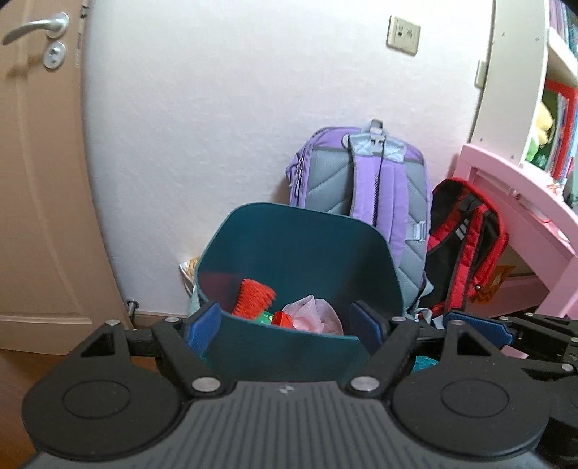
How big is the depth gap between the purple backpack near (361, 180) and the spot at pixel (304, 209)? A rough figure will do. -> 0.09m.
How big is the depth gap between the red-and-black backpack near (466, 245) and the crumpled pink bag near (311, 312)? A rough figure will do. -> 0.11m.
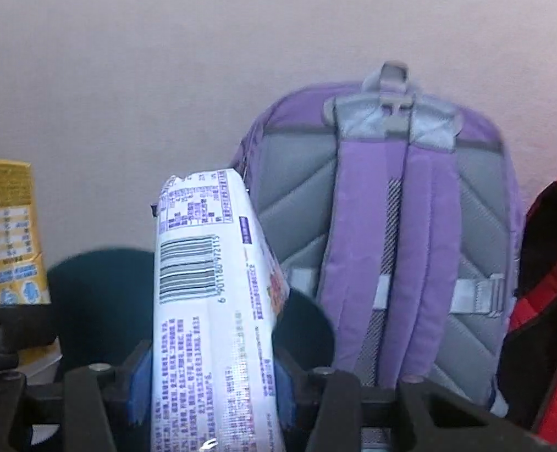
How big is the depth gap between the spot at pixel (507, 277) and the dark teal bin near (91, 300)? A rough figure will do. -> 0.09m.
